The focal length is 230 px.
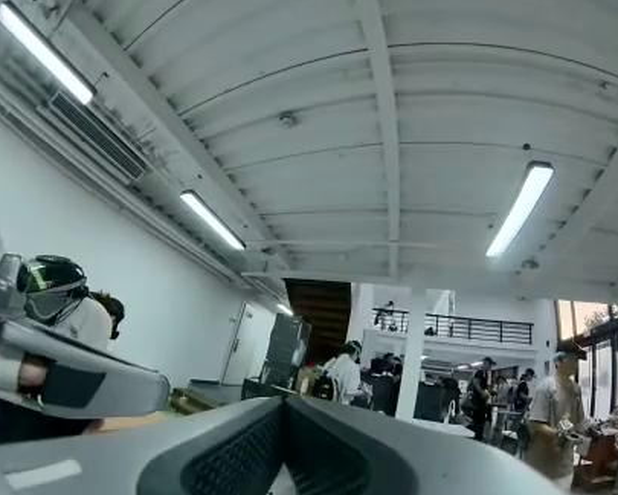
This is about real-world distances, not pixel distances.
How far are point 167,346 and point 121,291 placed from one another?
1191mm

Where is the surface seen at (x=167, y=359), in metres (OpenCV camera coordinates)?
(-2.294, 1.759, 3.033)

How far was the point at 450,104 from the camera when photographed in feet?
4.410

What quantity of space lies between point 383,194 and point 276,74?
51.87 inches

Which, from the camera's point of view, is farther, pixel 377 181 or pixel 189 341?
pixel 189 341

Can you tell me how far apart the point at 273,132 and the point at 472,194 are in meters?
1.767

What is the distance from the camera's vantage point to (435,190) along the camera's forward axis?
1959mm

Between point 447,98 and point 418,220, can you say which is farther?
point 418,220

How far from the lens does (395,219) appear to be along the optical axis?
85.67 inches

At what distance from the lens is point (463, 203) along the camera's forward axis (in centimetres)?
197.4

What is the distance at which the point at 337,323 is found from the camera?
363.3 centimetres

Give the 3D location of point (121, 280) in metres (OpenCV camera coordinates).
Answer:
(-2.483, 0.356, 2.490)

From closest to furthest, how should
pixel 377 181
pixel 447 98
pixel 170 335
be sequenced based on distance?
pixel 447 98 < pixel 377 181 < pixel 170 335

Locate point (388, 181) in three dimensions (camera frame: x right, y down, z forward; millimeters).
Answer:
(636, -541, 1834)

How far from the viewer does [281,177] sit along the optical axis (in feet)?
7.358

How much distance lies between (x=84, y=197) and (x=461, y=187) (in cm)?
392.6

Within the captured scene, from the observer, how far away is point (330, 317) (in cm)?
368.1

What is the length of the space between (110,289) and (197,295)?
4.821 ft

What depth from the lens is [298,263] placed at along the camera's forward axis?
11.913ft

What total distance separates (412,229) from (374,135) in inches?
47.41

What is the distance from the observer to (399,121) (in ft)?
5.123

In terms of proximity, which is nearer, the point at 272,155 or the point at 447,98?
the point at 447,98

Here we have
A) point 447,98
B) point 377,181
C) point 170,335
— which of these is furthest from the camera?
point 170,335
